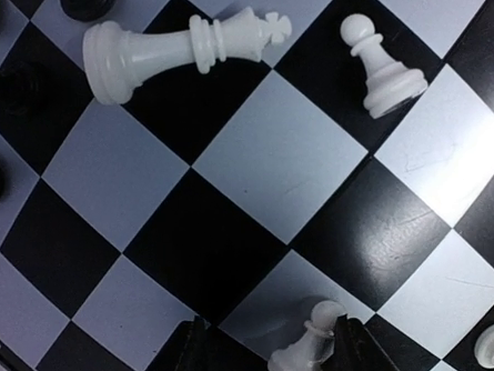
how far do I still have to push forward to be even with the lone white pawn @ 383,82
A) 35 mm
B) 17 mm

B

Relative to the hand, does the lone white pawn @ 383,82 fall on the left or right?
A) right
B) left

A

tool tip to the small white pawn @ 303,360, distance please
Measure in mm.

11 mm

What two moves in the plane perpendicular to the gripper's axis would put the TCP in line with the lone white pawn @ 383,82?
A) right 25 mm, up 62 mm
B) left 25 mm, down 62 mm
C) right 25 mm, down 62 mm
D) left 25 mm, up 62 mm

A

